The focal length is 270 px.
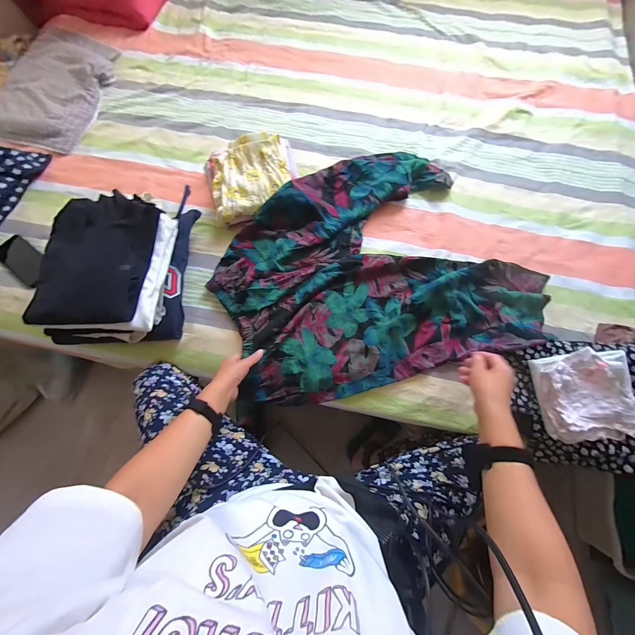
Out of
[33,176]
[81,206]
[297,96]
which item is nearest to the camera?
[81,206]

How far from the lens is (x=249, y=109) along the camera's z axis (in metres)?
0.871

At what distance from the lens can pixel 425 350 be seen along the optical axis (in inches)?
24.29

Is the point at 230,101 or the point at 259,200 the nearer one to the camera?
the point at 259,200

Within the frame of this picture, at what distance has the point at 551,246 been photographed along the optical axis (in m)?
0.710

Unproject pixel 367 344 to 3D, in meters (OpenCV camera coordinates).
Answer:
(0.116, 0.063, 0.625)

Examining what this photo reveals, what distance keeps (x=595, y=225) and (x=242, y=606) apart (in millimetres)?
1052

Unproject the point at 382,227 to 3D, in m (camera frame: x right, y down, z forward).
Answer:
(0.176, -0.244, 0.734)

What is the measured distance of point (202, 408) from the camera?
1.503 feet

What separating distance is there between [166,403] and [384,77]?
4.031 ft

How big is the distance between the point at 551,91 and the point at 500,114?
209mm

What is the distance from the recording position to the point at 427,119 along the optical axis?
0.850 m

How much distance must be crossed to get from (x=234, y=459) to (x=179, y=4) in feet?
5.071

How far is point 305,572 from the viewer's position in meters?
0.269

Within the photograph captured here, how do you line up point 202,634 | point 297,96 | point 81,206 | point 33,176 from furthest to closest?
1. point 297,96
2. point 33,176
3. point 81,206
4. point 202,634

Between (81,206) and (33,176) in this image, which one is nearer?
(81,206)

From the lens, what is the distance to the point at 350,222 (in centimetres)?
71.5

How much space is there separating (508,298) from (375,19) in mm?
1127

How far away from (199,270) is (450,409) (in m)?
0.682

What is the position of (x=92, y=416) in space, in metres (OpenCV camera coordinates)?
(-0.852, 0.375, 1.023)

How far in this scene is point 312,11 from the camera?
1001mm

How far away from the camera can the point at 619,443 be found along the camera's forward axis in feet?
1.723

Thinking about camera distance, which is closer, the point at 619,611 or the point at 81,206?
the point at 81,206
